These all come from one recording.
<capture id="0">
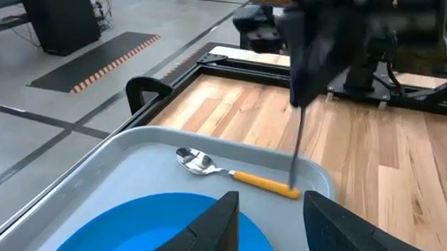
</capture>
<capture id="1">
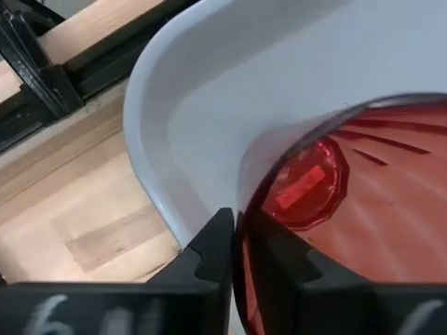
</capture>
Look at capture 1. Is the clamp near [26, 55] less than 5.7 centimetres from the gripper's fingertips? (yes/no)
No
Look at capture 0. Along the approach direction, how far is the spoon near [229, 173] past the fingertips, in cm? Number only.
30.1
